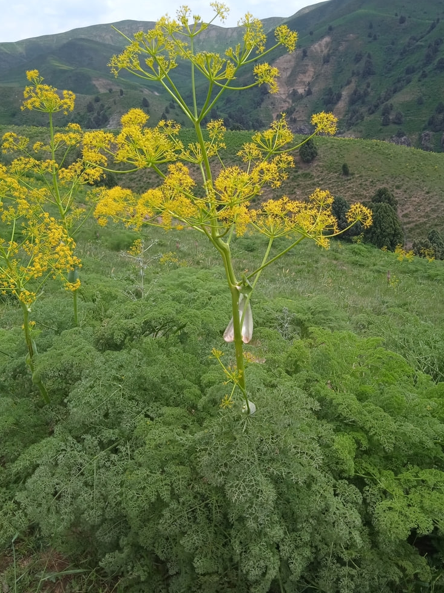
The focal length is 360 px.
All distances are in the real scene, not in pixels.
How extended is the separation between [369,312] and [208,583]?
654cm

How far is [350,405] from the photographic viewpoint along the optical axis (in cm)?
296

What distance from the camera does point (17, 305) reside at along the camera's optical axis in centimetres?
670

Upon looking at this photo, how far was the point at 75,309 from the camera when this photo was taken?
4.12 metres

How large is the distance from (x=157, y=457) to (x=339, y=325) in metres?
3.25

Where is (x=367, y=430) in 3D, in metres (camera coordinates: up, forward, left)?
(-1.07, 2.90, -1.16)

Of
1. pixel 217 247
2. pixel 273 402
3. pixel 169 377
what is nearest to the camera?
pixel 217 247

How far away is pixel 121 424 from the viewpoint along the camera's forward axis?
2880 mm

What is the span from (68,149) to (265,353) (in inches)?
125

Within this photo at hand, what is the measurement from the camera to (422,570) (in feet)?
7.97

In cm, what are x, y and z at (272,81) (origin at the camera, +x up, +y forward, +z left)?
(128, 215, -30)

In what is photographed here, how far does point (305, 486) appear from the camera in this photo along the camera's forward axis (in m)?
2.43

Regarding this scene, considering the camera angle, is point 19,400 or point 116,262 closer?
point 19,400

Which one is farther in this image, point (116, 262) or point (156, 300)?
point (116, 262)

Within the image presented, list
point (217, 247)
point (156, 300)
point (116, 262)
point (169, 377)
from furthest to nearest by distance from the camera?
point (116, 262)
point (156, 300)
point (169, 377)
point (217, 247)

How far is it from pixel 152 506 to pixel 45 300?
3331 millimetres

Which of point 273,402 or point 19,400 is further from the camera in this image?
point 19,400

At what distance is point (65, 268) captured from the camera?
12.1 feet

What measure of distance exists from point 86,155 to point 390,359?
3.56 metres

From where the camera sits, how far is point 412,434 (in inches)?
106

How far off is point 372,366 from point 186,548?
2.44 m

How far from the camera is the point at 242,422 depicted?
2.43m

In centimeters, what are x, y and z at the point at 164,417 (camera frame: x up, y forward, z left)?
(-96, 290, 45)
